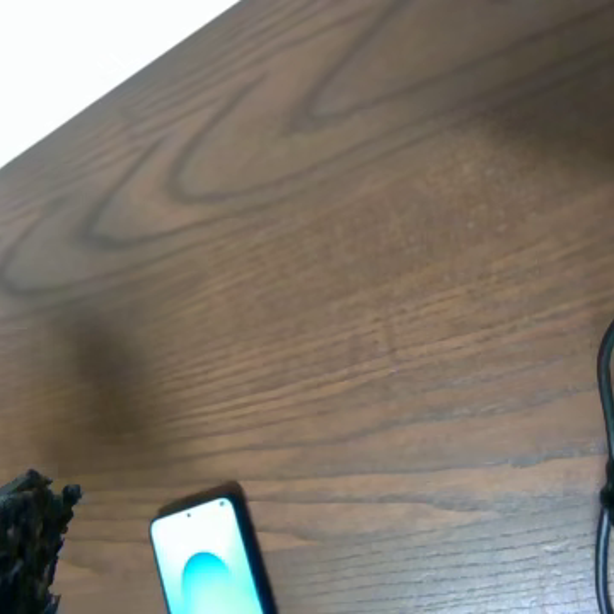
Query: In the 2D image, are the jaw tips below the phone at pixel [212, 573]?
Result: No.
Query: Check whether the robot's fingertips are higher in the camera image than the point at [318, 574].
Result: Yes.
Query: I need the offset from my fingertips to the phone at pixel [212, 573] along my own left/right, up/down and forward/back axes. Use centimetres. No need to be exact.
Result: Left by 6 cm, down by 21 cm, forward by 16 cm.
